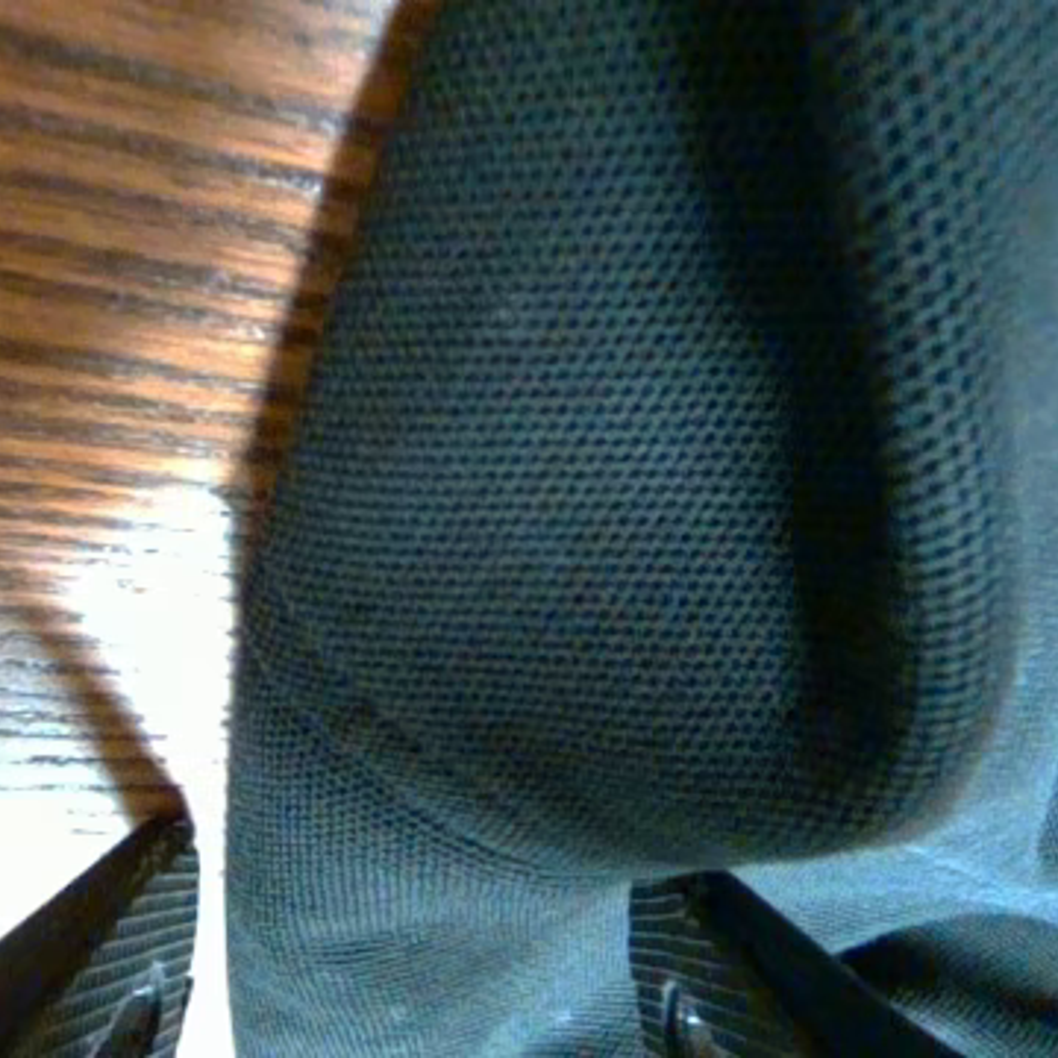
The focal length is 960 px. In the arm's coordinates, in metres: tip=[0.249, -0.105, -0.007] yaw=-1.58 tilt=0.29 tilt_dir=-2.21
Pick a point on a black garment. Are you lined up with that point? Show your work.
Black garment: at (806, 562)
Where the gripper would land: (410, 869)
Error right in the picture ≈ 0.025 m
Error up in the picture ≈ 0.044 m
Picture right, in the arm's axes = (cos(yaw), sin(yaw)) = (cos(-1.58), sin(-1.58)) = (-0.009, -1.000)
Picture up, in the arm's axes = (-sin(yaw), cos(yaw)) = (1.000, -0.009)
Move = error right * picture right + error up * picture up = 0.025 * (-0.009, -1.000) + 0.044 * (1.000, -0.009) = (0.044, -0.025) m
Goal = tip + move = (0.249, -0.105) + (0.044, -0.025) = (0.293, -0.130) m
Length of the move = sqrt(0.044^2 + (-0.025)^2) = 0.051 m
Lined up (within 0.02 m)? 0.051 >= 0.02, so no
